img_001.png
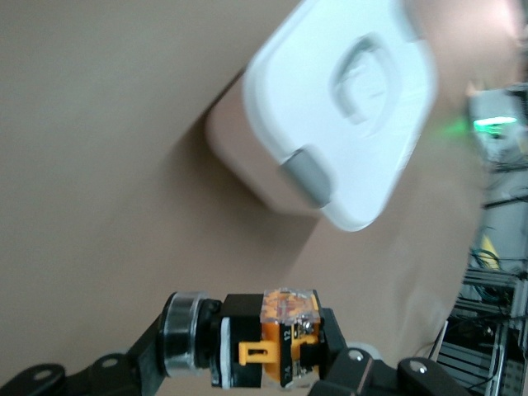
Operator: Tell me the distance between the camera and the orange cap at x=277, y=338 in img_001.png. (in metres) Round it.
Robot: 0.12 m
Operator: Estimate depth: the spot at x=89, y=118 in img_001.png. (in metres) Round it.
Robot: 0.35 m
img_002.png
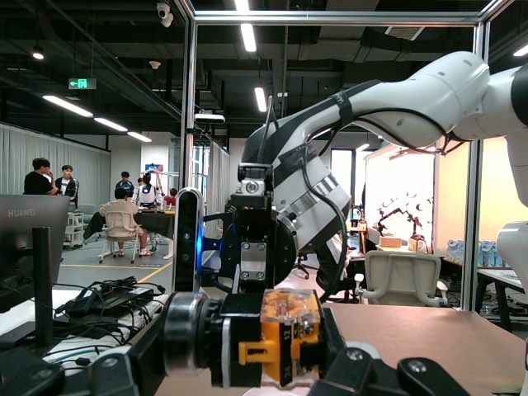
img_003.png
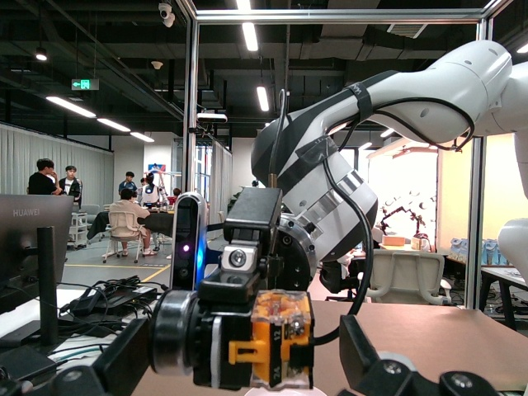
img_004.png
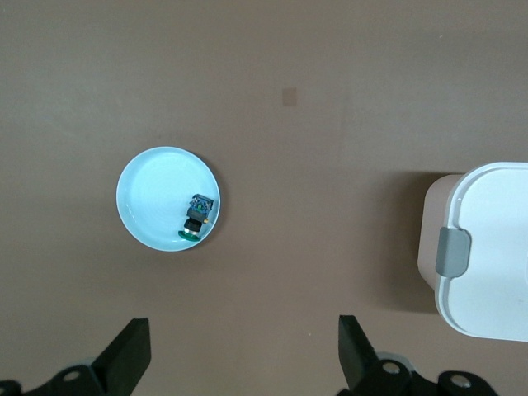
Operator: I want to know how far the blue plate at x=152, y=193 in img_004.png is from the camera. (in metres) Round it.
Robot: 0.57 m
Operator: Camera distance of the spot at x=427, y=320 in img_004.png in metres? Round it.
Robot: 0.58 m
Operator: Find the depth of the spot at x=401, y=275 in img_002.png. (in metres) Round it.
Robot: 1.93 m
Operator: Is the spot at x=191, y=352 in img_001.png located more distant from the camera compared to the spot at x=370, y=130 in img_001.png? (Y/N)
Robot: N
